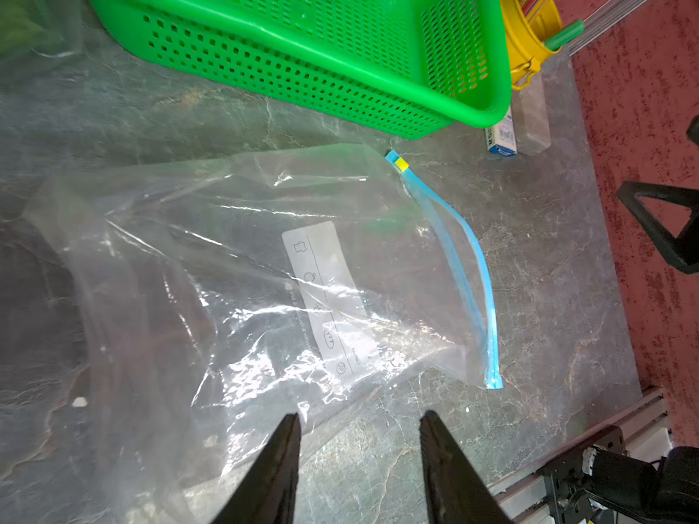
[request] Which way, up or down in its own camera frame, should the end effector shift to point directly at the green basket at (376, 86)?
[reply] Up
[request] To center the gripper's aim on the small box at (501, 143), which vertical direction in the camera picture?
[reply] Up
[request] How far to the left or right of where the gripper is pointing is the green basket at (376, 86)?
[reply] Right 0.012 metres
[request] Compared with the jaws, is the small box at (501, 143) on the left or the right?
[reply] Right
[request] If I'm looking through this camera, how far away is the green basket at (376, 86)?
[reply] Approx. 0.215 metres
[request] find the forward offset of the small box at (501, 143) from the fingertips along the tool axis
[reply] Approx. 0.385 metres
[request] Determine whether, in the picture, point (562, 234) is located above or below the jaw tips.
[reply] Above
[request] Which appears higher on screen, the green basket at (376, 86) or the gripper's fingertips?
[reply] The green basket at (376, 86)
